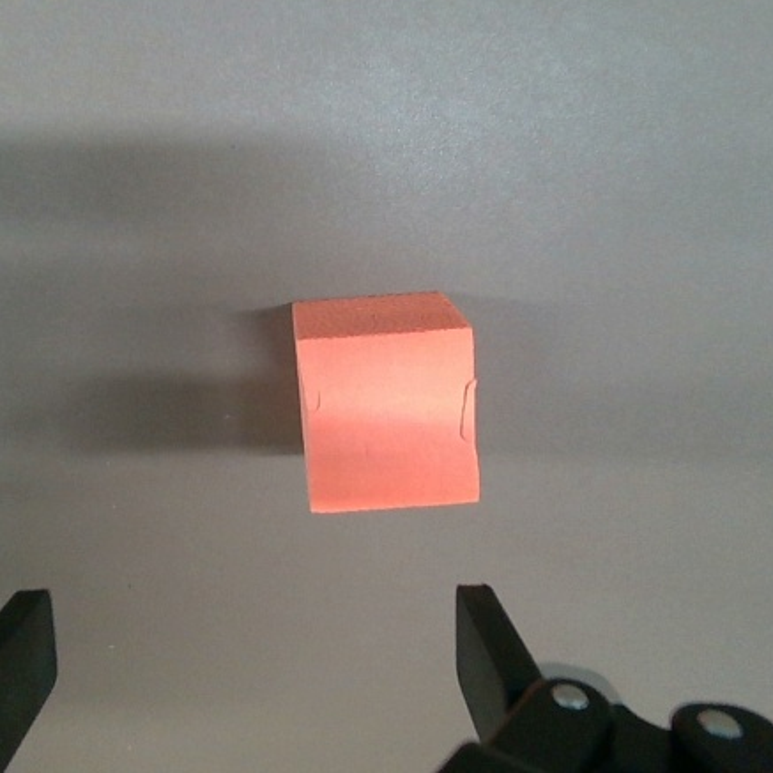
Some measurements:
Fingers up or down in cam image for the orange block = up
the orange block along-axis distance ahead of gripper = 6.4 centimetres
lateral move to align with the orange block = 3.9 centimetres right
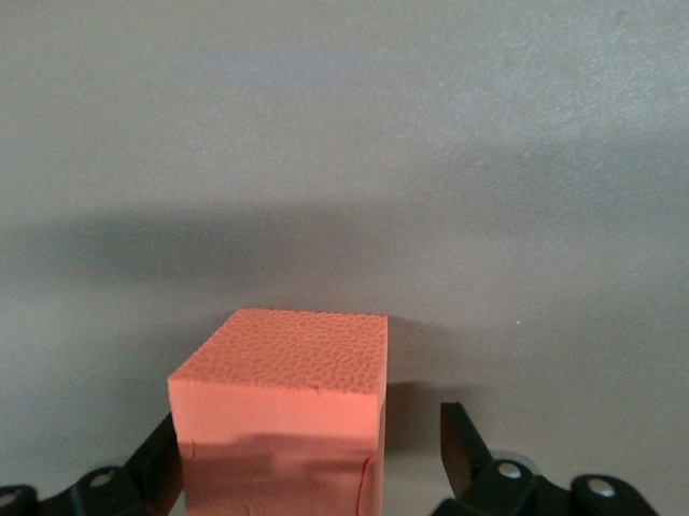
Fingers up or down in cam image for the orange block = up
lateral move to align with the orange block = 0.8 centimetres left
